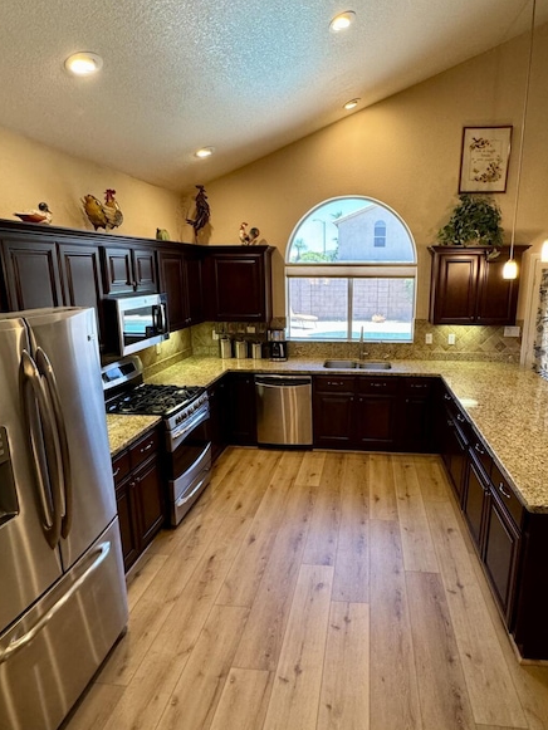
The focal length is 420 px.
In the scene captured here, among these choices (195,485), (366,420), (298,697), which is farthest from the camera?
(366,420)

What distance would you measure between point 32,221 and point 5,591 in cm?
189

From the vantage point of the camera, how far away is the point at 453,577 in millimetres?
2638

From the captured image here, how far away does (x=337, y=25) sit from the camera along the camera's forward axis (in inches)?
106

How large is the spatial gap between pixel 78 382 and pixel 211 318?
2.97m

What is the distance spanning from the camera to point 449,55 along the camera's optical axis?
3.80 m

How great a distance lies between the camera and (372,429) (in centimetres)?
443

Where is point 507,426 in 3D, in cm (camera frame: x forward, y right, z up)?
(268, 159, -42)

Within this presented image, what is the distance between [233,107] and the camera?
3.37 meters

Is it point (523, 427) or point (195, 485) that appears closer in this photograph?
point (523, 427)

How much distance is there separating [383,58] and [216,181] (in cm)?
227

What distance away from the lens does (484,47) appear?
12.8ft

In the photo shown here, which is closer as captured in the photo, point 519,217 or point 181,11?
point 181,11

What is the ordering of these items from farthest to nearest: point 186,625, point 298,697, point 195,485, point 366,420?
point 366,420 > point 195,485 > point 186,625 > point 298,697

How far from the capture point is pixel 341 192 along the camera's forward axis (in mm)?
4644

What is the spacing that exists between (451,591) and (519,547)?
2.50 ft

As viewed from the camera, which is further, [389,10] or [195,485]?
[195,485]

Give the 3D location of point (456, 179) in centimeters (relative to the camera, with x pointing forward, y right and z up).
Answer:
(431, 199, 201)

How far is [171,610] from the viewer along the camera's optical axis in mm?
2606

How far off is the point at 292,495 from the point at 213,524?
0.74 m

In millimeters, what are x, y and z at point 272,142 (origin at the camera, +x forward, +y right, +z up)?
(4433, 9, 2337)

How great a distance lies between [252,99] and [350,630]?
377 cm

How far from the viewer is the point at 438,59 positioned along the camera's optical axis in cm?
379
